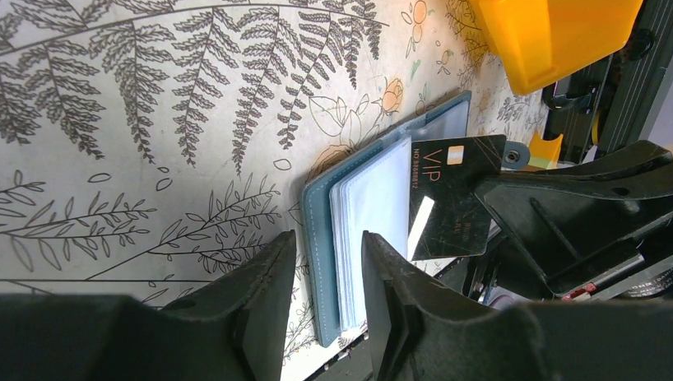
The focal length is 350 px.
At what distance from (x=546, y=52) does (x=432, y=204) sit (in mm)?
119

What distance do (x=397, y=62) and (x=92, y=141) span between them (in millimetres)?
138

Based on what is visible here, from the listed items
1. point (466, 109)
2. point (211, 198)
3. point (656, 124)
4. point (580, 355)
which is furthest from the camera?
point (656, 124)

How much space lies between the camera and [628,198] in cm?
19.0

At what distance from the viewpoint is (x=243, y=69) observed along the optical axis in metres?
0.113

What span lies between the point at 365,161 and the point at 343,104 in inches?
1.17

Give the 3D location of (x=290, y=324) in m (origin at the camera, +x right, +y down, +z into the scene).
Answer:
(-0.023, 0.065, 0.170)

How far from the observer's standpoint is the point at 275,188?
0.138 meters

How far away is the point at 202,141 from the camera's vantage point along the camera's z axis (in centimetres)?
10.9

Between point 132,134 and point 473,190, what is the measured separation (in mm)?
174

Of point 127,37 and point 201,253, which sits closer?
point 127,37

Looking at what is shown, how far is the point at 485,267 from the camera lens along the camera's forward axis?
1.364 feet

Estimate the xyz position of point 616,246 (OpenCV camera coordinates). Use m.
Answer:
(0.162, 0.032, 0.203)

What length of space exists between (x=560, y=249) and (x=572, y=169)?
5.0cm

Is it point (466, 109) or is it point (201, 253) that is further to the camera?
point (466, 109)

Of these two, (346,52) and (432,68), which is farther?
(432,68)

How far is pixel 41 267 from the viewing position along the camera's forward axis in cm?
8.5

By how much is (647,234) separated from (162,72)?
0.254 m

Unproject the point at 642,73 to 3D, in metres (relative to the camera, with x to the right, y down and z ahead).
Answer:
(0.351, -0.134, 0.404)

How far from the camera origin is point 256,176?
0.129 m

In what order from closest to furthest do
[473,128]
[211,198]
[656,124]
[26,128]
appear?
[26,128] < [211,198] < [473,128] < [656,124]

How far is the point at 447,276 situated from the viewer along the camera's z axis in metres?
0.345

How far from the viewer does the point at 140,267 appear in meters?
0.105
